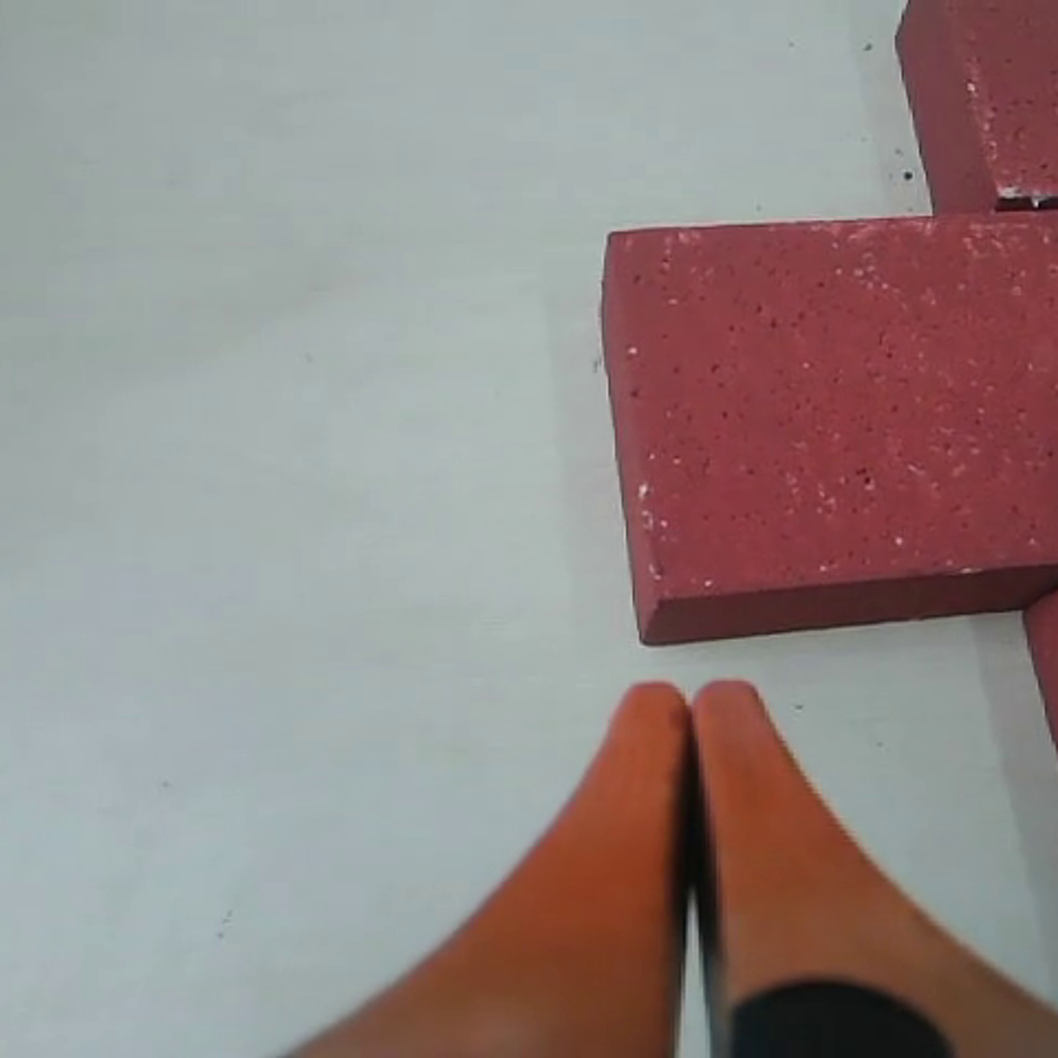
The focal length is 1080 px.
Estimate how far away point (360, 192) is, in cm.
38.8
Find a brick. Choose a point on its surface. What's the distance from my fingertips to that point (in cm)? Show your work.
Where the fingertips would meet: pixel (693, 768), depth ≈ 12.0 cm
Brick: pixel (918, 417), depth ≈ 32.1 cm
Ahead = object depth − fingertip depth = 32.1 − 12.0 = 20.1 cm
Right of the fingertips ≈ 6.9 cm
Down from the fingertips ≈ -5.0 cm
Distance = √(ahead² + right² + down²) = √(20.1² + 6.9² + (-5.0)²) = 21.8 cm
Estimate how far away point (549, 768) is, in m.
0.315
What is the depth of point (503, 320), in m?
0.374
